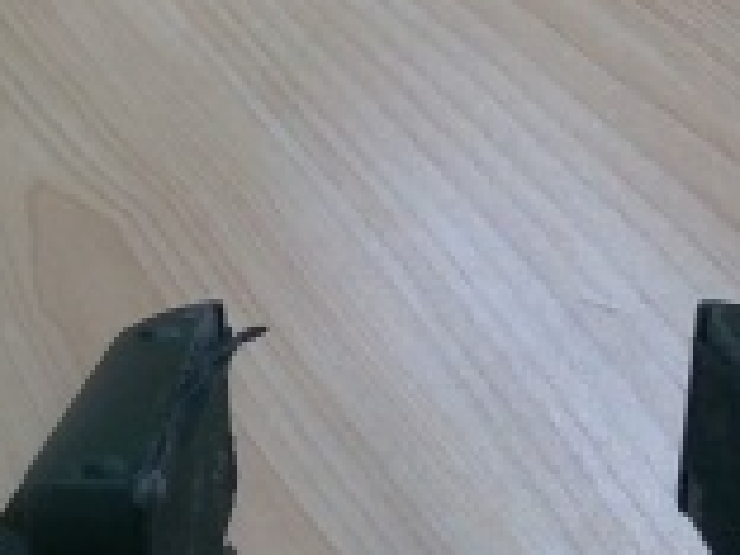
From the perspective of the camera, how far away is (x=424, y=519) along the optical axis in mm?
186

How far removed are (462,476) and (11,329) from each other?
103mm

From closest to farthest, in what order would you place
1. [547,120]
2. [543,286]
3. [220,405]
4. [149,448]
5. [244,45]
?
[149,448], [220,405], [543,286], [547,120], [244,45]

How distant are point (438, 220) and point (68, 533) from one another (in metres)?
0.155

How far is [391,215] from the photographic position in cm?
22.1

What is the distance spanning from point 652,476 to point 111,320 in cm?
11.5

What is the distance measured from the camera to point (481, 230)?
0.707ft

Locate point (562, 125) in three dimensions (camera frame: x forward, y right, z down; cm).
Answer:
(22.5, 4.2, -3.3)

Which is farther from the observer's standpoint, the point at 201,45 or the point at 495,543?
the point at 201,45

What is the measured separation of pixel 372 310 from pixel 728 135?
0.274ft

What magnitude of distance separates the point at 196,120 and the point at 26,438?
0.083 m

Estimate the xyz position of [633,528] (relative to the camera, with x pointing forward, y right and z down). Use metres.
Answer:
(0.179, 0.046, 0.044)

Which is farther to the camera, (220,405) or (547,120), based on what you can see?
(547,120)

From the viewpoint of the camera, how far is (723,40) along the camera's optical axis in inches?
9.05

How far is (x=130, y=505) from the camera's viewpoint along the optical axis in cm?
7.0

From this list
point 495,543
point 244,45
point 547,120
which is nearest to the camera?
point 495,543

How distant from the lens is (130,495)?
0.070 metres

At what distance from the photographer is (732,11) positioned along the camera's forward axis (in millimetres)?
234

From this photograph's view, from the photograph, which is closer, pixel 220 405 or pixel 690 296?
pixel 220 405

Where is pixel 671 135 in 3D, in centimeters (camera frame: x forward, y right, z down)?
(21.9, 6.4, -3.0)

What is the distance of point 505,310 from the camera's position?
20.5 cm

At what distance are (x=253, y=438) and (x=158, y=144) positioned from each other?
79 mm

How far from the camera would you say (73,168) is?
0.794 ft
